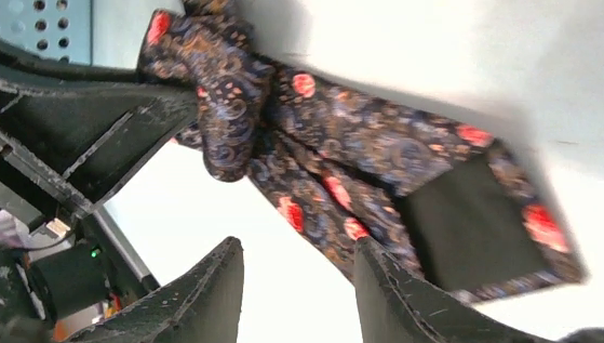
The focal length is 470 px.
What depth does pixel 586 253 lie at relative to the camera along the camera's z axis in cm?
15.3

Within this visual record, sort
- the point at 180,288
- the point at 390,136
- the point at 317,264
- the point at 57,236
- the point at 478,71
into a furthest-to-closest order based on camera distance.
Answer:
the point at 317,264, the point at 57,236, the point at 390,136, the point at 478,71, the point at 180,288

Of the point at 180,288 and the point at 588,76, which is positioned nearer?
the point at 180,288

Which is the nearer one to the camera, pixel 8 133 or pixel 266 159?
pixel 8 133

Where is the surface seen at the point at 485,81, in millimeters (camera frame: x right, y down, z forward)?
(64, -31, 162)

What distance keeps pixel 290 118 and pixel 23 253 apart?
329mm

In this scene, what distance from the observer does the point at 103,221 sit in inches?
18.08

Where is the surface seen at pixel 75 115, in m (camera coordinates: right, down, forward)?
(-0.108, -0.027, 0.221)

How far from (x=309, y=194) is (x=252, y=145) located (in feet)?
0.125

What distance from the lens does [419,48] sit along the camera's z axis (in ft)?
0.579

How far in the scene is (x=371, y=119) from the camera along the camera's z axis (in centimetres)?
19.2

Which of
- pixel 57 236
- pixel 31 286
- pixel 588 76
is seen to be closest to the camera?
pixel 588 76

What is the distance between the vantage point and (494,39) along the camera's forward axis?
15.7cm

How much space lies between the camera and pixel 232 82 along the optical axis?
0.678 feet

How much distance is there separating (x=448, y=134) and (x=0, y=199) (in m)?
0.197

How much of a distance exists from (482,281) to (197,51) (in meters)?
0.154

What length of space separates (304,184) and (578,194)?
117mm

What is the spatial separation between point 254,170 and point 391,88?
0.093 metres

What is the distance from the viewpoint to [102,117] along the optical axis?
22.8 centimetres

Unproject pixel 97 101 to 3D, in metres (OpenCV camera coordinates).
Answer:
(-0.098, -0.034, 0.224)

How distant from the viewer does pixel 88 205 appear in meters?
0.229

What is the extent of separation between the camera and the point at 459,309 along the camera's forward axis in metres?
0.086

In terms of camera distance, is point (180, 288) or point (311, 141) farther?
point (311, 141)
